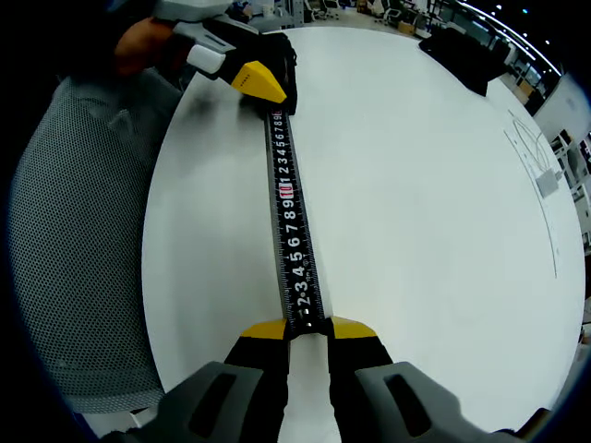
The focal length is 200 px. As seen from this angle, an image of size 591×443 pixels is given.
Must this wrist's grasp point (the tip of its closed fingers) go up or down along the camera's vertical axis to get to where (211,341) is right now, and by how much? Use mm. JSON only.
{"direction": "down", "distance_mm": 26}

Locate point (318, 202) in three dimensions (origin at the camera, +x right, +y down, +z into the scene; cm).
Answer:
(1.1, -1.9, 15.0)

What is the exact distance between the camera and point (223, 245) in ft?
0.470

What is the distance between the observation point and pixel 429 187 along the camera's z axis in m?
0.151

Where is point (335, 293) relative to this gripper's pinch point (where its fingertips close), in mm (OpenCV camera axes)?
(18, -16, 3)

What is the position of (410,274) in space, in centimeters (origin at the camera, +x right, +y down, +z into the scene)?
(8.0, 3.6, 12.9)

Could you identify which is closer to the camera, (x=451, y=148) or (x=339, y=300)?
(x=339, y=300)

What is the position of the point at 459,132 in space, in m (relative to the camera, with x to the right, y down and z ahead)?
(0.207, -0.126, 0.176)

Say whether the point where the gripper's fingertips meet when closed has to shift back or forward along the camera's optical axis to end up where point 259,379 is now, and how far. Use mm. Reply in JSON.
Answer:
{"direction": "back", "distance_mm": 75}

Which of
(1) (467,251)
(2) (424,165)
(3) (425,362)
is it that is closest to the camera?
(3) (425,362)

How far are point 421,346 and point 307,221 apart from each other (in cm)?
13.3

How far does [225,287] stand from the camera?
0.133 m

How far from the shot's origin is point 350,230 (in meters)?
0.142

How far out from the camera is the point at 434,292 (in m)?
0.123

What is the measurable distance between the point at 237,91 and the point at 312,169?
0.567ft

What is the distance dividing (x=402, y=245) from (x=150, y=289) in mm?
222

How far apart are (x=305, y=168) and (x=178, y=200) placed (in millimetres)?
123

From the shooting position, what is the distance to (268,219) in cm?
14.8

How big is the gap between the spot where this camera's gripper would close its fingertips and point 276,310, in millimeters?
23

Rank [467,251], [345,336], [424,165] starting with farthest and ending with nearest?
1. [424,165]
2. [467,251]
3. [345,336]

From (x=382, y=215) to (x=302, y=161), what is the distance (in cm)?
8.1

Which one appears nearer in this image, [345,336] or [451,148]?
[345,336]

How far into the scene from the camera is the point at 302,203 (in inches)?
5.51

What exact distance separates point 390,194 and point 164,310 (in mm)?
217

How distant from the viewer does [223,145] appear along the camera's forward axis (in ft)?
0.577

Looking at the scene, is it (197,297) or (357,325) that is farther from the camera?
(197,297)

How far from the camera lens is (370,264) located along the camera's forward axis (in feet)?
0.439
